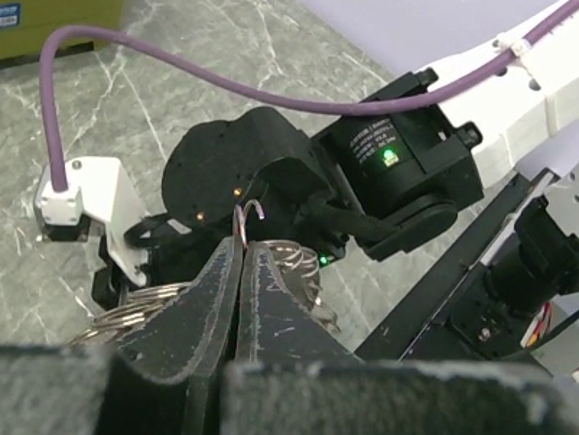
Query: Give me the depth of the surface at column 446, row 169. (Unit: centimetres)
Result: 29.6 cm.
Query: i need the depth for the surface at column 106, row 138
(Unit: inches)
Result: 22.9 in.
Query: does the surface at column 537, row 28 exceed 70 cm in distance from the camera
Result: Nope.
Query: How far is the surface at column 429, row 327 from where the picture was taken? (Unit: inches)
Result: 22.7 in.
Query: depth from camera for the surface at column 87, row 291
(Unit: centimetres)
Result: 47.0 cm.
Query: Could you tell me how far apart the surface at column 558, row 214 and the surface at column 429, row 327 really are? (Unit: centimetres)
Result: 16.3 cm.
